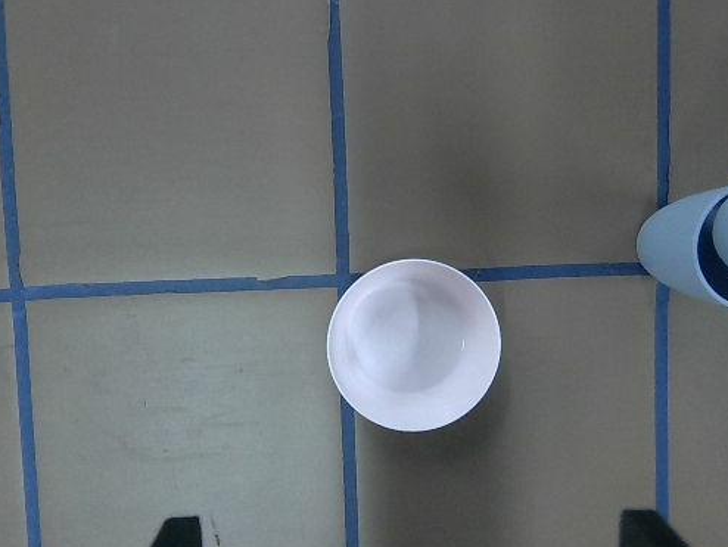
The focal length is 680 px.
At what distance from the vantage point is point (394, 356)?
508mm

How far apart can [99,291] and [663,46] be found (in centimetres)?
44.9

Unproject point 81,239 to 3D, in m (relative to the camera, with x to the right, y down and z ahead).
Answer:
(-0.205, -0.025, 0.495)

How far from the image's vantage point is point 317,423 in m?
0.510

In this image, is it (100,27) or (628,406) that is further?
(628,406)

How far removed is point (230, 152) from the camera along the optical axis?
49.6 centimetres

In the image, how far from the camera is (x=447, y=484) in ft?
1.695

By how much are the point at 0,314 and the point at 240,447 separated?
0.659ft

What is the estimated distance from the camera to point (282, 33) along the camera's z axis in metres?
0.492

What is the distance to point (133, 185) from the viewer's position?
49.4cm

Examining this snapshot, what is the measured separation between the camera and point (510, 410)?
0.516 metres

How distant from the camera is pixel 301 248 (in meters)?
0.502

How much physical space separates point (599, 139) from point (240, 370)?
0.314 m

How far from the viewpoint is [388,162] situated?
1.643 ft

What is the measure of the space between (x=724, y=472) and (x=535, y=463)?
0.146 metres

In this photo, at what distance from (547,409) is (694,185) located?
19.9cm

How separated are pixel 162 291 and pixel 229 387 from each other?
0.086 meters

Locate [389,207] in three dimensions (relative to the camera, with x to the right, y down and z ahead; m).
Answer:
(0.019, -0.049, 0.503)

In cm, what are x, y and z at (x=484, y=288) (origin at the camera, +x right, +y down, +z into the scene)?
(8.9, 1.1, 50.9)

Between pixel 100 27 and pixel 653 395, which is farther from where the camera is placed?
pixel 653 395
